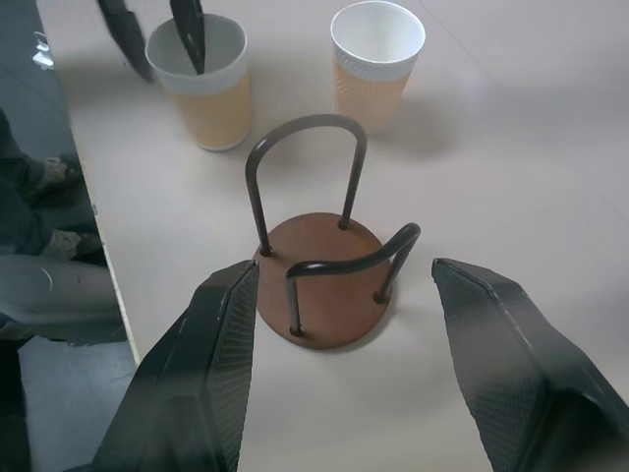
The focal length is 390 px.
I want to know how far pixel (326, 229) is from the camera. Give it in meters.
Its depth is about 0.295 meters.
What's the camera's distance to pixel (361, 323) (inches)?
Looks like 10.4 inches.
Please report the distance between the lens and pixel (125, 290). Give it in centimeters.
Close to 28.3 centimeters.
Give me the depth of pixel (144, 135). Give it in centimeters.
Somewhere near 34.5 centimeters.
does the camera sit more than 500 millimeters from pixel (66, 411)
yes
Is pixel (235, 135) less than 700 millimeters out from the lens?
yes
